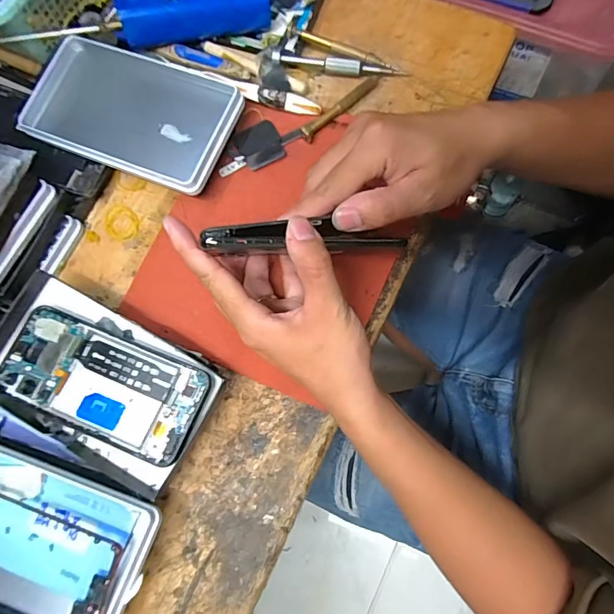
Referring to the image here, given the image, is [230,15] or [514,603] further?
[230,15]

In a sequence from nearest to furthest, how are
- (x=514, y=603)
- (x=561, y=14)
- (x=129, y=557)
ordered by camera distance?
(x=514, y=603), (x=129, y=557), (x=561, y=14)

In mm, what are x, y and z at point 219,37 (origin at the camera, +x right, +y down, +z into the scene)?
(-76, -244, 440)

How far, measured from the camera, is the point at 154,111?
418 mm

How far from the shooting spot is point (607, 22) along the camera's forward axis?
434 mm

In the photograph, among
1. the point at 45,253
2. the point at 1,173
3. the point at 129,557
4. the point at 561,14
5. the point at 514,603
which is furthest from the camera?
the point at 561,14

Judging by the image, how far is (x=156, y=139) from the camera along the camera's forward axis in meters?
0.403

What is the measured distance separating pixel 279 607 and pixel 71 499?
2.530 ft

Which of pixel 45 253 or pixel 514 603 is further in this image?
pixel 45 253

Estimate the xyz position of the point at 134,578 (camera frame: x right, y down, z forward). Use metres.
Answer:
(-0.117, 0.188, 0.281)

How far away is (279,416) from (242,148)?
241 millimetres

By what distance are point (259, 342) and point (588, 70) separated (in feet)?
1.563

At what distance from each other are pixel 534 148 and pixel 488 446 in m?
0.296

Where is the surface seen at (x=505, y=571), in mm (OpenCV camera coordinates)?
(140, 187, 262)

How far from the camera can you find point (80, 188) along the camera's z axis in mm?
411

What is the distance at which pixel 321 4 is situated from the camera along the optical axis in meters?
0.453

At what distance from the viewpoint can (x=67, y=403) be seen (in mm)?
329

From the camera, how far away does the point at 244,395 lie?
0.350 meters

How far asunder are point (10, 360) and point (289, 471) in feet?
0.750

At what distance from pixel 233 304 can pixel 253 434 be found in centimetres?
11.9

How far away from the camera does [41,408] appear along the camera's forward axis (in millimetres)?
330

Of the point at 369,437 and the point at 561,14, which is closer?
the point at 369,437

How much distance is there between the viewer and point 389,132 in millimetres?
276
